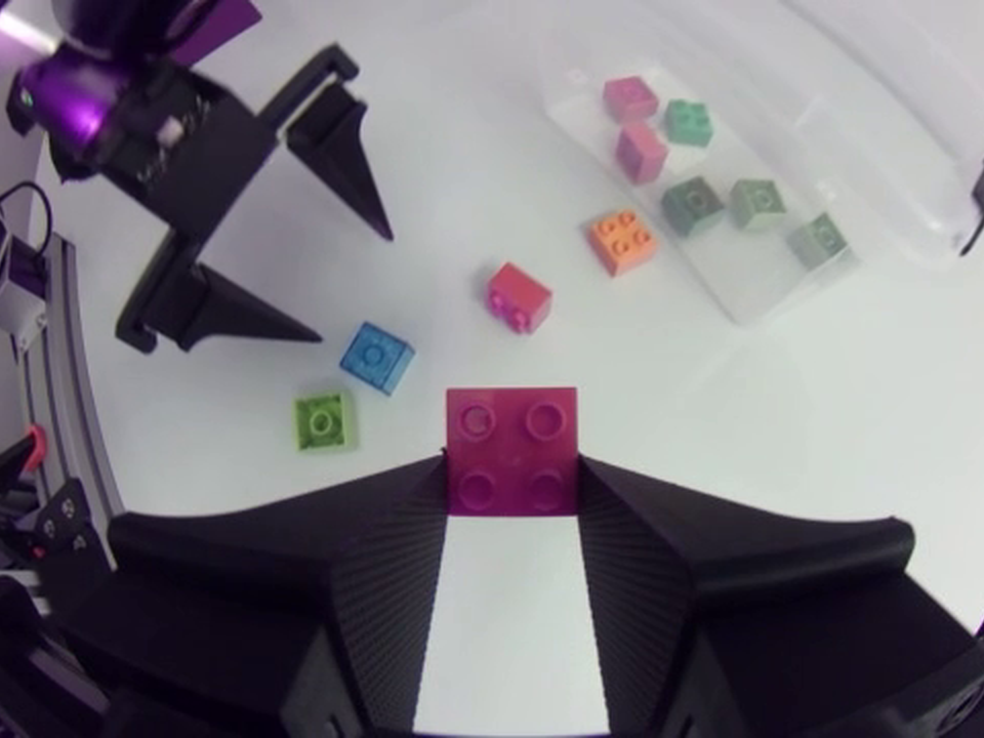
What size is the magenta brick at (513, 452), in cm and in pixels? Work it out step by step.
Physical size ≈ 2.9 cm
Edge pixels: (445, 452), (577, 452)
Size in pixels = 577 − 445 = 132 px
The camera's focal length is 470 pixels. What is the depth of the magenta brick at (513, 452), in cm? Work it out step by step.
Distance = focal length × physical size / size in pixels = 470 × 2.9 / 132 = 10.3 cm
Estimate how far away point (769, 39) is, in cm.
38.2
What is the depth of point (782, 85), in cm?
35.5
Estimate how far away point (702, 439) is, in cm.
25.8
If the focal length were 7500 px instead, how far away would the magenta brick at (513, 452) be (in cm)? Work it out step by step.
Distance = focal length × physical size / size in pixels = 7500 × 2.9 / 132 = 164.8 cm
